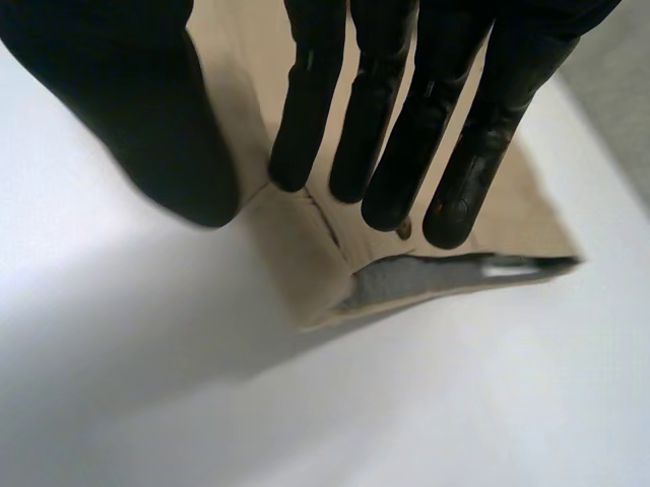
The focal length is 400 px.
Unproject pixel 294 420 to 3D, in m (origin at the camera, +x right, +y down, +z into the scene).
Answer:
(-0.014, 0.091, 0.201)

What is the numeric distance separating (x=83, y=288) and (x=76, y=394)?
45mm

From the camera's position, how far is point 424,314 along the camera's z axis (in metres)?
0.278

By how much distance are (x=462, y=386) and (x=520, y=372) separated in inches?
2.69

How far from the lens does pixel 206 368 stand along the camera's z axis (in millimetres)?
191

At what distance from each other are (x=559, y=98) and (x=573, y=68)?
72 millimetres

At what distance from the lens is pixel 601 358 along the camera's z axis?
0.375m

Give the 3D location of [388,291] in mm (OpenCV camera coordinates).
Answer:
(44, 34, 264)

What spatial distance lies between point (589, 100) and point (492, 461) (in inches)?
25.18

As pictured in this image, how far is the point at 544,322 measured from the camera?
0.351 meters

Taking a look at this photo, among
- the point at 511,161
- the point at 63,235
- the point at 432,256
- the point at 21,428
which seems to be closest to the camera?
the point at 21,428

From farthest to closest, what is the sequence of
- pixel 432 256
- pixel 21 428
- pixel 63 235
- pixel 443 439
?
pixel 432 256, pixel 443 439, pixel 63 235, pixel 21 428

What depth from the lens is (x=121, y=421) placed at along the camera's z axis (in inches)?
6.54

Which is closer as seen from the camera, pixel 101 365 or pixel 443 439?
pixel 101 365

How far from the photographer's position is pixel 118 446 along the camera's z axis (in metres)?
0.162

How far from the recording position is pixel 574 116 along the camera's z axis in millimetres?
645

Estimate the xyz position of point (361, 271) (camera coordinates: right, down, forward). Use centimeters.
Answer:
(2.5, 2.0, 25.4)

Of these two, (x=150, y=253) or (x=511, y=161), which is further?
(x=511, y=161)

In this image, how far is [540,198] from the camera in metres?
0.442

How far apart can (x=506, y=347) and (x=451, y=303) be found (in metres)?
0.061

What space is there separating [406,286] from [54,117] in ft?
0.757

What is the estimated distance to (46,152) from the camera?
0.651 ft

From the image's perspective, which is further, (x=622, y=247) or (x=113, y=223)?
(x=622, y=247)
